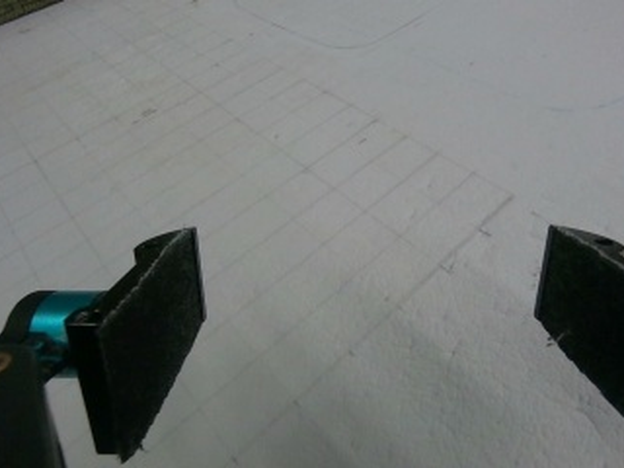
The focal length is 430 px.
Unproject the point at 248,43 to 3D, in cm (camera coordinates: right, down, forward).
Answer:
(-4.2, -12.7, 28.2)

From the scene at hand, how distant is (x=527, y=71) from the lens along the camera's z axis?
22.5 cm

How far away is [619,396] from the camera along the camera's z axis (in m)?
0.074

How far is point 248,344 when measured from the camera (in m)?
0.149

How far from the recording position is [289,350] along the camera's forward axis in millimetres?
145

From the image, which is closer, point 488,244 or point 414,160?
point 488,244

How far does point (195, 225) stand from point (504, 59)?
0.190 m

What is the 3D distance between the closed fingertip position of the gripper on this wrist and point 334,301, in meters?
0.046

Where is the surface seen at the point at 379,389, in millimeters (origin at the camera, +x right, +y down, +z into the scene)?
(21, 49, 133)

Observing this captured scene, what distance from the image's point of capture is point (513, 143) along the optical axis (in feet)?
0.630

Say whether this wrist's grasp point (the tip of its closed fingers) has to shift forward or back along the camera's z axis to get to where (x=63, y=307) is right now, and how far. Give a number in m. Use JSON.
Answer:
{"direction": "back", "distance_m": 0.038}

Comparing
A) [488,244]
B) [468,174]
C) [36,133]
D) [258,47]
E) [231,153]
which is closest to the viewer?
[488,244]

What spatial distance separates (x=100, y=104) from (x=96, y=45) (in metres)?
0.082

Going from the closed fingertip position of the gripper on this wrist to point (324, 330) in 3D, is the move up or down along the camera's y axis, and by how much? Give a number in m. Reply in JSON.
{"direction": "down", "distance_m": 0.027}

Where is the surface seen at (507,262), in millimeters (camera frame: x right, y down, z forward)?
(73, 10, 154)

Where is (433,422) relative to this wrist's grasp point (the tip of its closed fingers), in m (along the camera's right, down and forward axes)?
(0.024, 0.050, 0.013)

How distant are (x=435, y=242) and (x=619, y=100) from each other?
128mm

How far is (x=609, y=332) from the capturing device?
0.075 m

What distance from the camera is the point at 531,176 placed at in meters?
0.178

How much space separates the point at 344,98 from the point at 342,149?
4.1 cm

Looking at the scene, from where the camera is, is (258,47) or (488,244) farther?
(258,47)

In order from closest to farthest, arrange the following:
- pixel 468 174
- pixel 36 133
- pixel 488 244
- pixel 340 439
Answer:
pixel 340 439 → pixel 488 244 → pixel 468 174 → pixel 36 133

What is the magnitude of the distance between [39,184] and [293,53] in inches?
6.37

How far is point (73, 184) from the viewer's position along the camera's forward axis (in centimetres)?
21.6

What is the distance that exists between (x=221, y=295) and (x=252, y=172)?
6.6 cm

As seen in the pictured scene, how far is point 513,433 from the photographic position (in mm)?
120

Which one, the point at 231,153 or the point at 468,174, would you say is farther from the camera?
the point at 231,153
